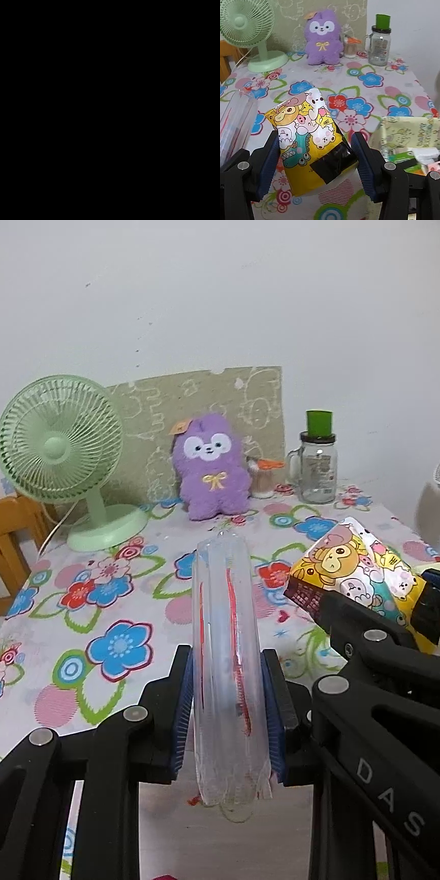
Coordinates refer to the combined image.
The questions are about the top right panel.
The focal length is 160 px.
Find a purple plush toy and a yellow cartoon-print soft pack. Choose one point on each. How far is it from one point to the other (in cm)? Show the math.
Purple plush toy: at (322, 38), depth ≈ 54.6 cm
Yellow cartoon-print soft pack: at (307, 124), depth ≈ 11.4 cm
Difference in the image plane ≈ 22.4 cm
Depth difference = 54.6 - 11.4 = 43.2 cm
Straight-line distance = √(difference in the image plane² + depth difference²) = √(22.4² + 43.2²) = 48.7 cm
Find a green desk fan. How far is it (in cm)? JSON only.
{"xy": [245, 23], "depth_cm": 41.9}
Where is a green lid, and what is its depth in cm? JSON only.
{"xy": [382, 22], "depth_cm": 46.7}
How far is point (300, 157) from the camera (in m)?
0.101
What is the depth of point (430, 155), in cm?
21.1
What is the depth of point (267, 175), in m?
0.079
